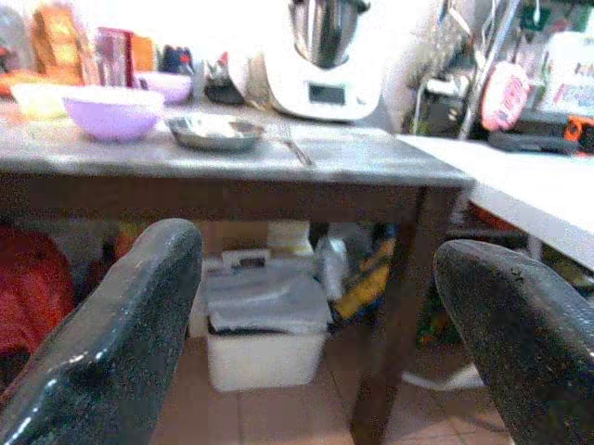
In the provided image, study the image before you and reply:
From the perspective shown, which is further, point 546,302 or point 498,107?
point 498,107

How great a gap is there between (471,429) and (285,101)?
973 millimetres

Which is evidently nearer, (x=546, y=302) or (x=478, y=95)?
(x=546, y=302)

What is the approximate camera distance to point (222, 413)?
37.62 inches

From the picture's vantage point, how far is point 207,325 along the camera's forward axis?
3.039 feet

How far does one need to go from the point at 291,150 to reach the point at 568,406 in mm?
579

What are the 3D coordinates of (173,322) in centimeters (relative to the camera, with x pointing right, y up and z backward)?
(-2.7, -2.2, -8.0)

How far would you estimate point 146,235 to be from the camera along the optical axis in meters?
0.086

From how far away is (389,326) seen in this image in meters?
0.749

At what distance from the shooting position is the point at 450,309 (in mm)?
97

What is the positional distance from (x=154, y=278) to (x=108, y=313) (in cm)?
1.1

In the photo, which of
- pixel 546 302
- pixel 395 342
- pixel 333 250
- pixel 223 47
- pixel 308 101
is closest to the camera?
pixel 546 302

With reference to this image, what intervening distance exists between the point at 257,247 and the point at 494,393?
1.032 m

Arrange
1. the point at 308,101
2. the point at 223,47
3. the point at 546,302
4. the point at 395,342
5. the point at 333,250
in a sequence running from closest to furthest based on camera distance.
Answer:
the point at 546,302 → the point at 395,342 → the point at 308,101 → the point at 223,47 → the point at 333,250

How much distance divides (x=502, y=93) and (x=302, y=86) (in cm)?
46.2

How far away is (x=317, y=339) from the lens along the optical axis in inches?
38.79

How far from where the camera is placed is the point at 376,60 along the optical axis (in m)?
0.949

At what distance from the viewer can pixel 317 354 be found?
1.017 meters

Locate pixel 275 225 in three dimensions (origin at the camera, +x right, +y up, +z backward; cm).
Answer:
(-7.0, -1.3, -114.2)

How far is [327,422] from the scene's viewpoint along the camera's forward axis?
96.4cm

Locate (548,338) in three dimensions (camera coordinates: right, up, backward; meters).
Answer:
(0.042, -0.020, -0.062)

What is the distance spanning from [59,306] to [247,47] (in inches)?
30.91

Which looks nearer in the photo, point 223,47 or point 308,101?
point 308,101
